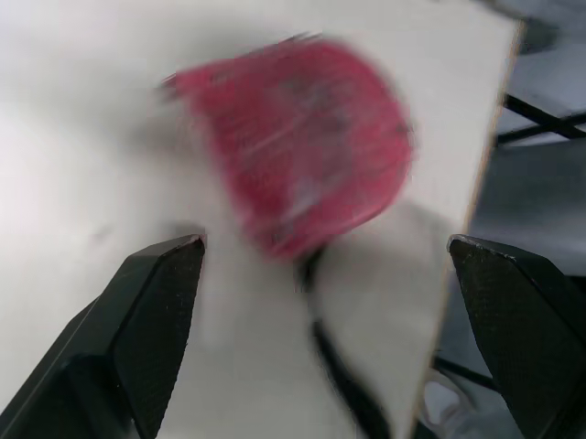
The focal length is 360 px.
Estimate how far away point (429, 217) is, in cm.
12.0
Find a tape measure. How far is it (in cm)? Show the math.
Position in the image: (302, 145)
Opposite edges: (258, 51), (355, 227)
Apparent size = sqrt((355 - 258)^2 + (227 - 51)^2) = 201 px
True size ≈ 5.5 cm
Depth = focal length * true size / apparent size = 360 * 5.5 / 201 = 9.9 cm
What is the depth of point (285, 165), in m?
0.091
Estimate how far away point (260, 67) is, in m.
0.097
